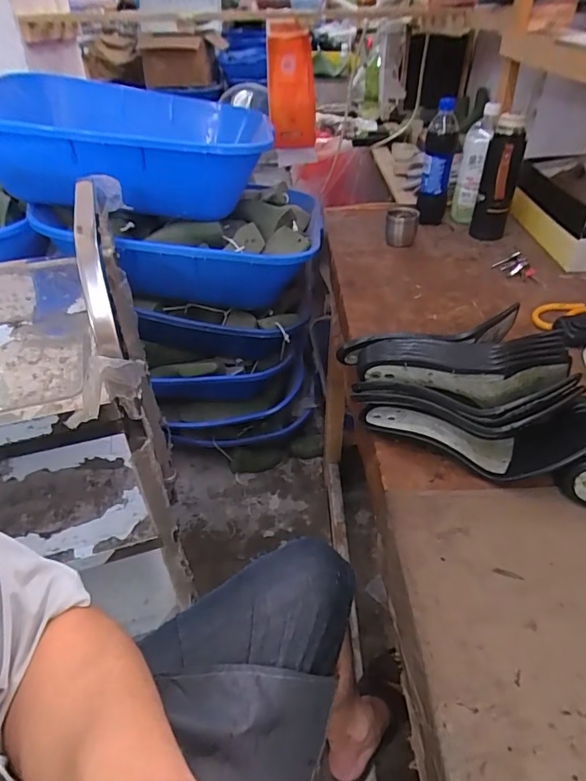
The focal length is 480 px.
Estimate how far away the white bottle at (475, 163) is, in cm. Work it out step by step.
Opposite edges: (489, 102), (456, 223)
Real size ≈ 26.0 cm
Size in the image = sqrt((489 - 456)^2 + (223 - 102)^2) = 125 px
Distance = focal length * real size / size in the image = 480 * 26.0 / 125 = 99.8 cm
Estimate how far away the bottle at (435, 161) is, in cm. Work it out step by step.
Opposite edges: (448, 96), (424, 225)
Real size ≈ 26.9 cm
Size in the image = sqrt((448 - 424)^2 + (225 - 96)^2) = 131 px
Distance = focal length * real size / size in the image = 480 * 26.9 / 131 = 98.6 cm
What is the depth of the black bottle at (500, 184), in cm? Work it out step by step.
Opposite edges: (516, 113), (484, 241)
Real size ≈ 25.3 cm
Size in the image = sqrt((516 - 484)^2 + (241 - 113)^2) = 132 px
Distance = focal length * real size / size in the image = 480 * 25.3 / 132 = 92.0 cm
